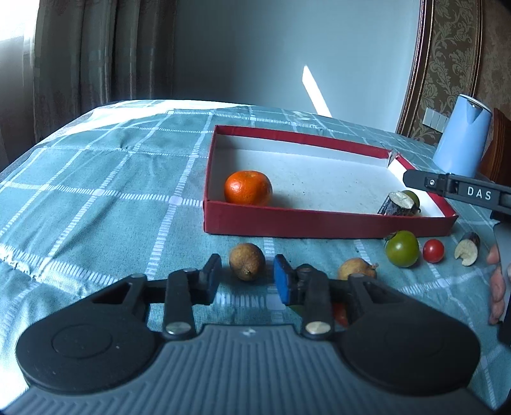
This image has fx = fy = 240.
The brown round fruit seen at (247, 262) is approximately 2.5cm in width.
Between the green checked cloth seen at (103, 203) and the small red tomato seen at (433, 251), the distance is 33.7cm.
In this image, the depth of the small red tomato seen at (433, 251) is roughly 18.5cm.
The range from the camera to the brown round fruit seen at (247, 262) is 15.0cm.
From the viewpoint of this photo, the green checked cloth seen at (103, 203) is 20.5cm away.
